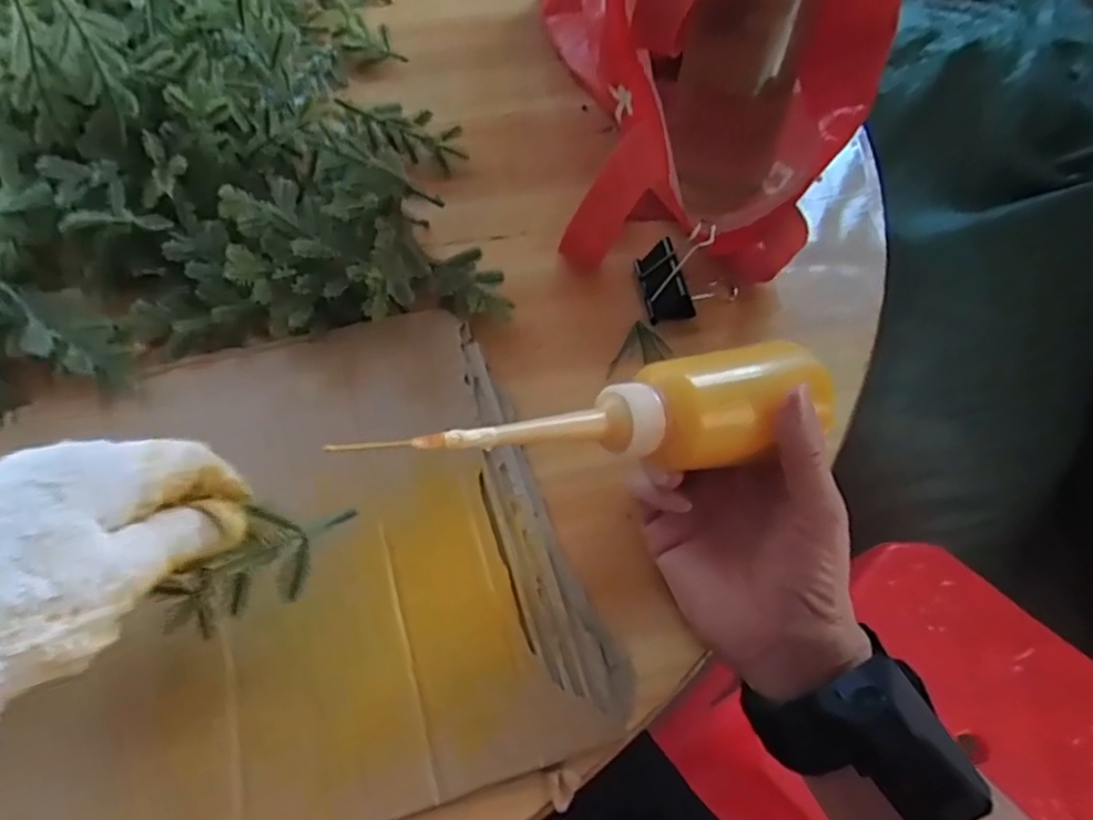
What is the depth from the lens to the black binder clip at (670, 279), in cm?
42.7
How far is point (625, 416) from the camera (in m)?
0.245
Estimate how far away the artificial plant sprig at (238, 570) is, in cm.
28.5
